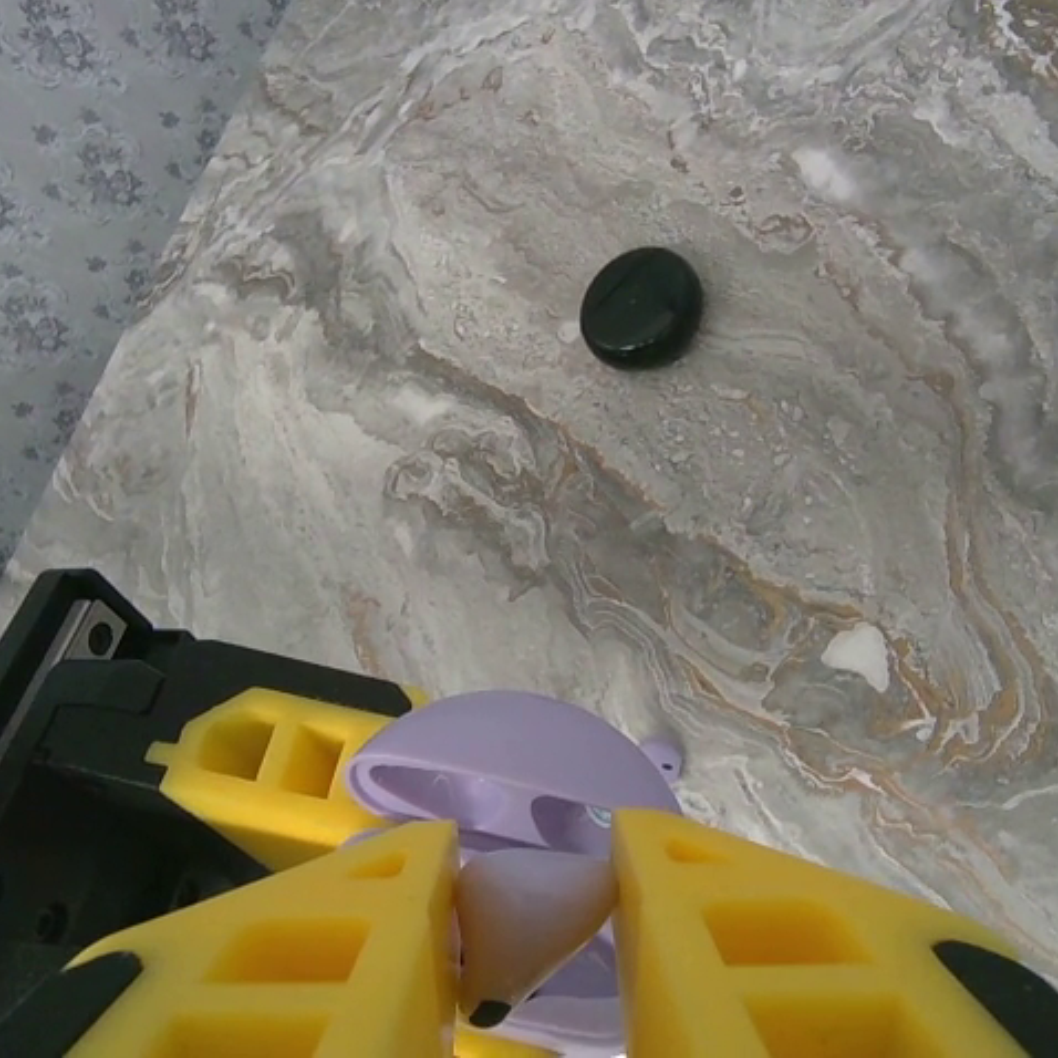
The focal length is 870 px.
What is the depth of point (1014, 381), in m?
0.264
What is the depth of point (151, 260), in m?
0.639
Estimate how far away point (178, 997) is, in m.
0.059
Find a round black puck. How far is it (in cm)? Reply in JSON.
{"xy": [642, 306], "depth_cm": 32.6}
